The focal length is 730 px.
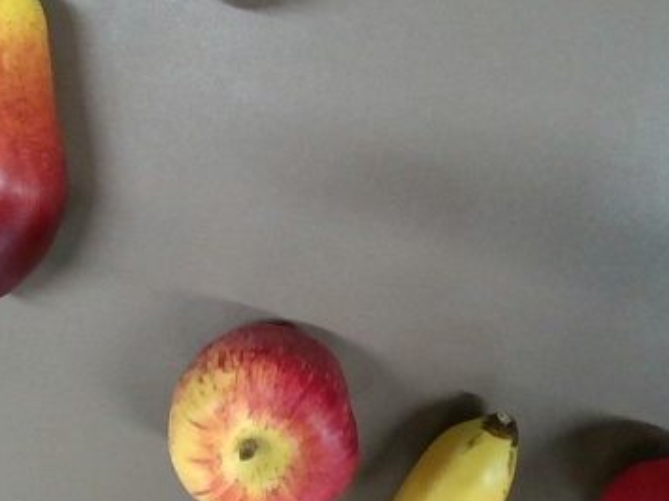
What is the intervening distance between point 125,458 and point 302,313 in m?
0.11

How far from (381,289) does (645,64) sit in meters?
0.13

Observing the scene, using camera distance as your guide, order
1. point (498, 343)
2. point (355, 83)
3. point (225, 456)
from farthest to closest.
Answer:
1. point (498, 343)
2. point (355, 83)
3. point (225, 456)

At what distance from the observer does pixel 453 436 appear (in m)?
0.30

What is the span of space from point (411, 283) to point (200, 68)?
122 mm

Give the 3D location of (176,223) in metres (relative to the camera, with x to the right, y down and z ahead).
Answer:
(-0.067, -0.011, 0.303)

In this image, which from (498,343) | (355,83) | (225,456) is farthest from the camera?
(498,343)

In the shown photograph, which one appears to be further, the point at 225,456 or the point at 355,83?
the point at 355,83

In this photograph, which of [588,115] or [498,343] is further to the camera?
[498,343]

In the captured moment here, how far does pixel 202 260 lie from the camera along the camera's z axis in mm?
306

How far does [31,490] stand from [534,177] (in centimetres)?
26.6

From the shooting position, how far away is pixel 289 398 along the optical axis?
254 millimetres

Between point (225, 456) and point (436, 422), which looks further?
point (436, 422)

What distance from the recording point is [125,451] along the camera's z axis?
1.069 feet

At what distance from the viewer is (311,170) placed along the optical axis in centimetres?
29.8

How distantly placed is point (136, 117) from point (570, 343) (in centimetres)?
20.3

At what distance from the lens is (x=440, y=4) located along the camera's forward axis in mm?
284

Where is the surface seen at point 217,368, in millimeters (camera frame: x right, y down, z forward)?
(-42, 43, 260)

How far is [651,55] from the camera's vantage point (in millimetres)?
288

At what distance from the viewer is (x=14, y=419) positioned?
323mm

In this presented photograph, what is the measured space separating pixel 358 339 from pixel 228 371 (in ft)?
0.24

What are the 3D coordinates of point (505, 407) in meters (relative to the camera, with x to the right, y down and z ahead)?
(0.074, 0.068, 0.319)

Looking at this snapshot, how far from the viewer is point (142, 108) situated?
0.29 metres
